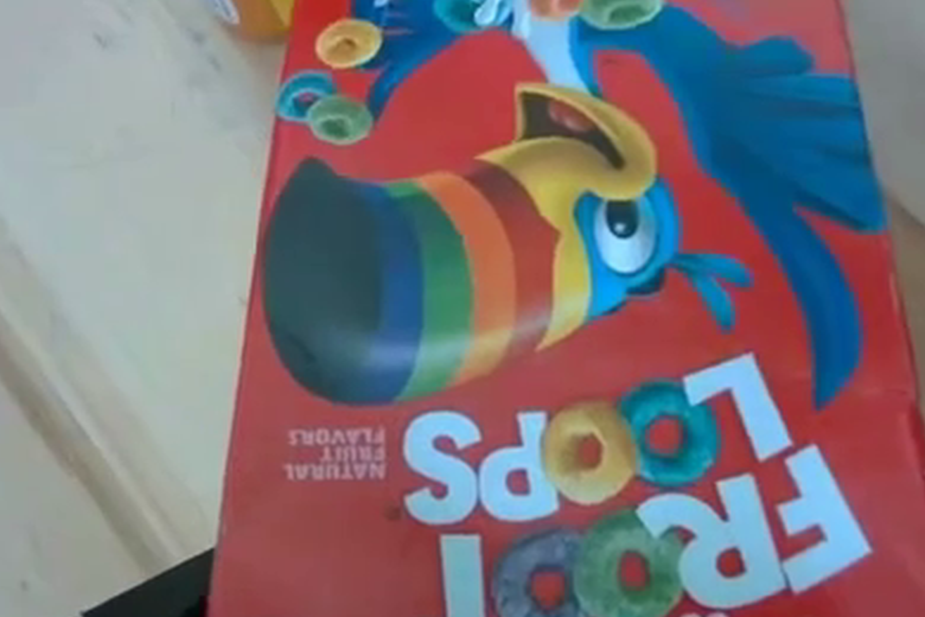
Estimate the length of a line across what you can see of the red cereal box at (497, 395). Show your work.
Real size ≈ 6.7 cm
Edges: (238, 395), (914, 395)
Size in the image = 914 − 238 = 676 px
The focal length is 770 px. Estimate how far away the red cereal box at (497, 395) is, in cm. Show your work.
Distance from the camera = focal length × real size / size in the image = 770 × 6.7 / 676 = 7.6 cm
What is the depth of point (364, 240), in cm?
8.3
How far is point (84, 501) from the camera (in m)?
0.13
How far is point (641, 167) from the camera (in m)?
0.09
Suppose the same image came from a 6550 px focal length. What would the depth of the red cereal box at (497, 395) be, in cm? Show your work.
Distance from the camera = focal length × real size / size in the image = 6550 × 6.7 / 676 = 64.9 cm
